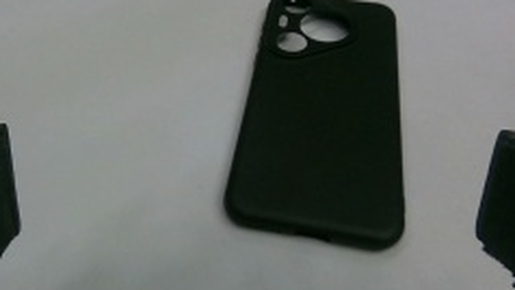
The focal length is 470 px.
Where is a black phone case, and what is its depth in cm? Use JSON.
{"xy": [317, 182], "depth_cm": 21.0}
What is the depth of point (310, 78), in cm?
25.1
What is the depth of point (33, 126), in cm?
24.9
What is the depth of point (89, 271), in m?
0.197
